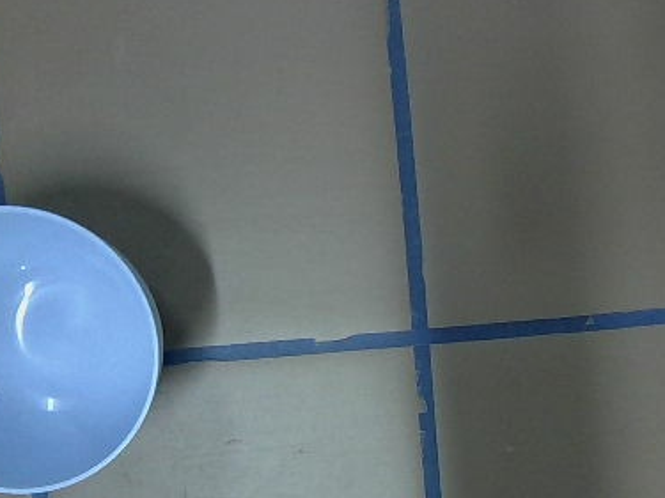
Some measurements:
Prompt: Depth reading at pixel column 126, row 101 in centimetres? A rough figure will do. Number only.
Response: 50

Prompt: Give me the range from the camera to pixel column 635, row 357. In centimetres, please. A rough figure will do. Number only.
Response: 48

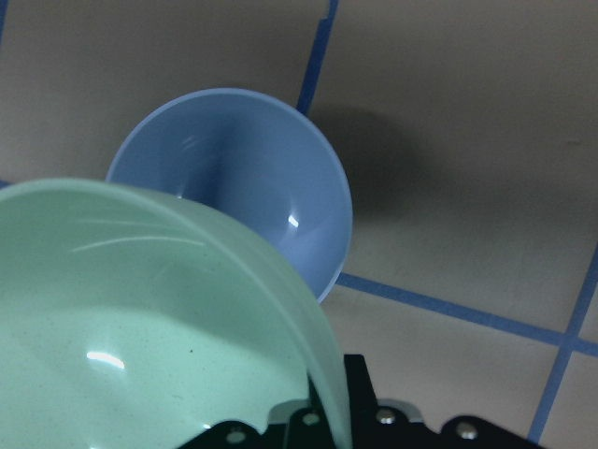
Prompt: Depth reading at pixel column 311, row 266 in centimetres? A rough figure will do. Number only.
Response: 29

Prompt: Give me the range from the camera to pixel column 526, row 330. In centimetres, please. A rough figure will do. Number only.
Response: 32

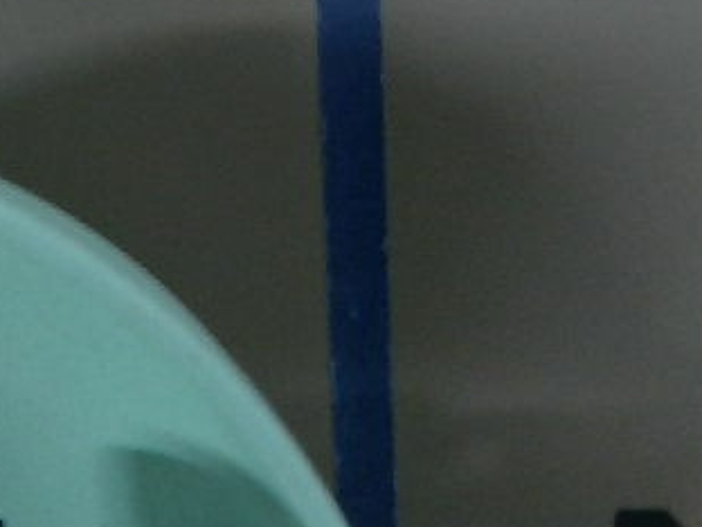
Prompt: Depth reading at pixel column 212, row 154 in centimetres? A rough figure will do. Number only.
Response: 16

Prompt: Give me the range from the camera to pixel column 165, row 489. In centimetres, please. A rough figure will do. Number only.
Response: 17

